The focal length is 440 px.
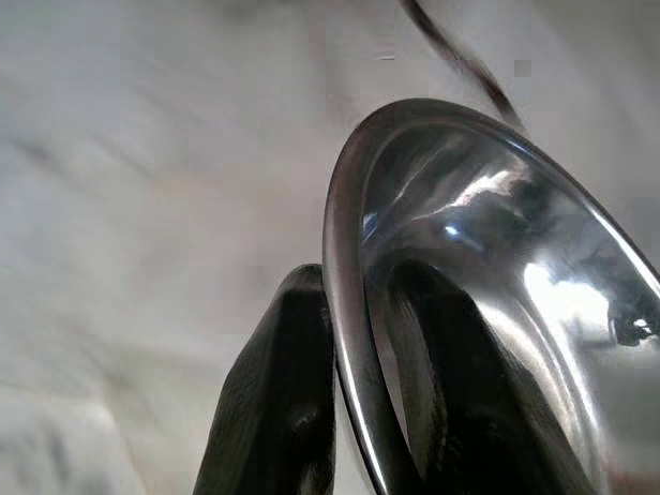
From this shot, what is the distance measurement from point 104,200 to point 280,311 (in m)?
0.85

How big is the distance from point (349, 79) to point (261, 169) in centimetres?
24.0

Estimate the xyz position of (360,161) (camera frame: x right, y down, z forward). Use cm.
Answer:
(0.7, -2.0, 10.2)

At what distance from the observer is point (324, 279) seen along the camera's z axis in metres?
0.08

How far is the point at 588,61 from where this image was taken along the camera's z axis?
0.81 meters

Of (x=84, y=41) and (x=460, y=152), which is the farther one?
(x=84, y=41)

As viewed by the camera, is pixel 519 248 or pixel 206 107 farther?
pixel 206 107

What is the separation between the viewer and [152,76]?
858mm

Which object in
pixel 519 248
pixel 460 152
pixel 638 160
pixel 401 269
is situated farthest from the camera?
pixel 638 160

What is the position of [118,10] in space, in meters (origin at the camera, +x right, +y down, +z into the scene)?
(-0.435, -0.488, 0.902)

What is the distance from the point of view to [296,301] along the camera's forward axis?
0.07 meters

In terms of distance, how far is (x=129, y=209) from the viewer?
2.645ft

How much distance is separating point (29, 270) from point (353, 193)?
2.959 ft

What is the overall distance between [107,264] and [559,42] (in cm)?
93.1

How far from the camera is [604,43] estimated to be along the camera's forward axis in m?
0.82

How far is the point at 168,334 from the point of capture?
76.2 cm

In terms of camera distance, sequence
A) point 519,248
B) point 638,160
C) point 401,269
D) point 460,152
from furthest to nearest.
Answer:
point 638,160 → point 519,248 → point 460,152 → point 401,269

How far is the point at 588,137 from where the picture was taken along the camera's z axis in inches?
30.76

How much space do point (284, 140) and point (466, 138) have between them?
0.69m

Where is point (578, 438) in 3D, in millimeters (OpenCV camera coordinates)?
(91, 70, 160)

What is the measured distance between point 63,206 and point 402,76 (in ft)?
2.22

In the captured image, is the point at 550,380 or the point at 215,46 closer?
the point at 550,380

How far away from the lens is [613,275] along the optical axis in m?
0.17
